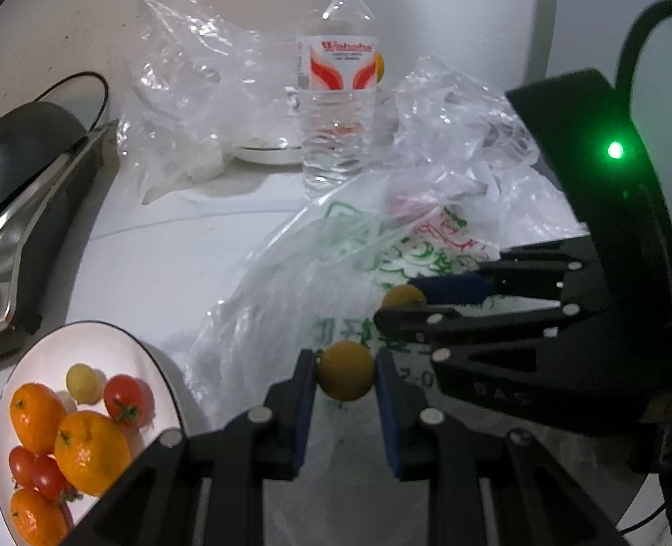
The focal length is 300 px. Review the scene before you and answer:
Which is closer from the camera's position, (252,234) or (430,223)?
(430,223)

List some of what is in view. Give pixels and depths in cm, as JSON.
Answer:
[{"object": "plate", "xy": [268, 154], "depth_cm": 29.6}]

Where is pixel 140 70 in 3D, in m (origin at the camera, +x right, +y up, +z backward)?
(-0.193, 0.202, -0.191)

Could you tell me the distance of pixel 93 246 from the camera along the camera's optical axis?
237mm

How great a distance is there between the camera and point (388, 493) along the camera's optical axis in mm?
110

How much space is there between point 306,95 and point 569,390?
24.6 cm

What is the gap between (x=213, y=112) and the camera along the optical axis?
0.661 feet

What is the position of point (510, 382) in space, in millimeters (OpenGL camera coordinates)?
(53, -33, -74)

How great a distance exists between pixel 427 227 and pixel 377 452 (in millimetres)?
161

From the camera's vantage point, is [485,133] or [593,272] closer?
[593,272]

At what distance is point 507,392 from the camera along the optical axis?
0.08m

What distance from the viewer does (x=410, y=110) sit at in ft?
0.65

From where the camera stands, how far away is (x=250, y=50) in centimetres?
19.0

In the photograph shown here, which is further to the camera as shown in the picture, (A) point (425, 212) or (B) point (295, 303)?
(A) point (425, 212)

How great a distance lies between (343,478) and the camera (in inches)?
4.58

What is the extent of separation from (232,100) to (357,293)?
0.18 metres

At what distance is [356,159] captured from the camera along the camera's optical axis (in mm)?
252

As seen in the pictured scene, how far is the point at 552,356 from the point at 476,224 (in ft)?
0.54
